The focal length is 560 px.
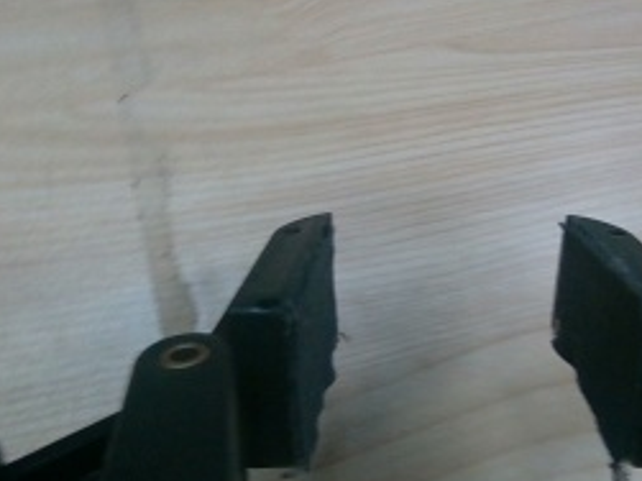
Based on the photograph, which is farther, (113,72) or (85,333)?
(113,72)

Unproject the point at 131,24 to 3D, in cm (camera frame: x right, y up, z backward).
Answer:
(-5.9, 6.9, -18.6)

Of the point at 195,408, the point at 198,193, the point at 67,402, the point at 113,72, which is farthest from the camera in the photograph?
the point at 113,72

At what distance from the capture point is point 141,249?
149 mm

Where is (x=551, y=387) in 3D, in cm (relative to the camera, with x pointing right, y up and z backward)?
(5.6, -3.6, -12.8)

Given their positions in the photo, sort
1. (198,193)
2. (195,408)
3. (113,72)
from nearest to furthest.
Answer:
1. (195,408)
2. (198,193)
3. (113,72)

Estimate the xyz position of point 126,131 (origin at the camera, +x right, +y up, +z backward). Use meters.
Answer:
(-0.054, 0.031, -0.166)

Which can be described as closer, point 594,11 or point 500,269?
point 500,269

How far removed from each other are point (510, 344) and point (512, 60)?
9.8 centimetres

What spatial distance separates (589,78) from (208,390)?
164 mm

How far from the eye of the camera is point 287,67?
6.97 inches

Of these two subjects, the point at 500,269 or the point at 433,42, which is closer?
the point at 500,269

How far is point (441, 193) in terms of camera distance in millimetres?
155

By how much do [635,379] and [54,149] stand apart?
0.15 meters

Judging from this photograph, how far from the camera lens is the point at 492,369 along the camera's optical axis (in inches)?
5.16

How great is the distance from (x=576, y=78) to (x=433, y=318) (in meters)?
0.10

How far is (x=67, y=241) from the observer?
150 mm

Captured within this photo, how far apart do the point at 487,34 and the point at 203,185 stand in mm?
108

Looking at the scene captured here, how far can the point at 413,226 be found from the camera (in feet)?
0.49

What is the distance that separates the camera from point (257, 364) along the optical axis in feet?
0.25

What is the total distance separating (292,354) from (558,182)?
0.11 meters

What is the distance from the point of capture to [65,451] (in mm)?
70

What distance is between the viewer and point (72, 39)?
183 mm
